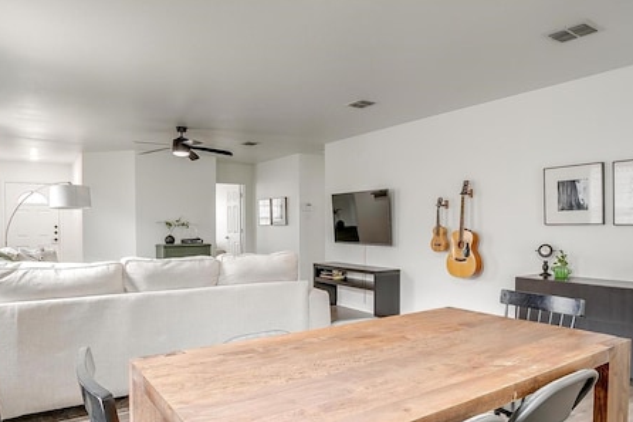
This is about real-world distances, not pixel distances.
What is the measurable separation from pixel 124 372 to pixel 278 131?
12.8 ft

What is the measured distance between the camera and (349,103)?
4.72 metres

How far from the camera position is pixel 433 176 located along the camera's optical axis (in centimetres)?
522

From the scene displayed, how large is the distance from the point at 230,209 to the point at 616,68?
7.66 m

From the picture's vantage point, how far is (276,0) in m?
2.61

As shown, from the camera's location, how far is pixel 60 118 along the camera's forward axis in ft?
18.2

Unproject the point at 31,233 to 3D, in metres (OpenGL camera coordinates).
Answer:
(-5.62, -0.46, -9.18)

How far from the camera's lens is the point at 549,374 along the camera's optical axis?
144cm

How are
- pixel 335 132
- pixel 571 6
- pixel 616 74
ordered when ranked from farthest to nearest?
pixel 335 132, pixel 616 74, pixel 571 6

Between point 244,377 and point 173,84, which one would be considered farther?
point 173,84

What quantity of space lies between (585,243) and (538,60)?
62.2 inches

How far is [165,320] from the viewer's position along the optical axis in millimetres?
3137

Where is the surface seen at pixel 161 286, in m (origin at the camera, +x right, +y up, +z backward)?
(-1.07, -0.52, -3.18)

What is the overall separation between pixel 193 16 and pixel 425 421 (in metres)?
2.60

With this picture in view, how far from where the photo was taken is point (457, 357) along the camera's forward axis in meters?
1.57

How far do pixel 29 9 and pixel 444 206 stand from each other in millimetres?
4012

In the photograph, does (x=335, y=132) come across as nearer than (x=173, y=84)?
No

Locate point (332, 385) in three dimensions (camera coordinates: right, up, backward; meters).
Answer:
(0.05, -0.50, -1.31)

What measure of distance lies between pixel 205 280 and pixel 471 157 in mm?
3038

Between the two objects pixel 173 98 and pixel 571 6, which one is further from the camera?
pixel 173 98

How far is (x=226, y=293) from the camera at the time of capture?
11.0 feet

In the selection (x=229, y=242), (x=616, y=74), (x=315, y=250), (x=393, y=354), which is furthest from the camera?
(x=229, y=242)

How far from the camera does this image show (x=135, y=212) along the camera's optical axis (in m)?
7.69
